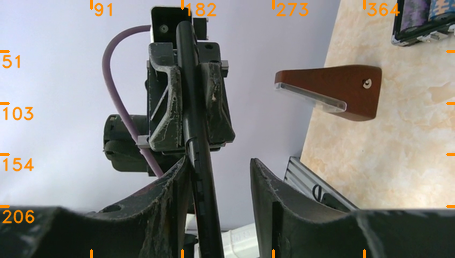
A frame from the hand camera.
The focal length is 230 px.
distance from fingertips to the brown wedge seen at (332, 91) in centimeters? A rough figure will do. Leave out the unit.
37
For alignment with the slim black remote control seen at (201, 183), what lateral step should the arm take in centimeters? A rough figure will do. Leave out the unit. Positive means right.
-1
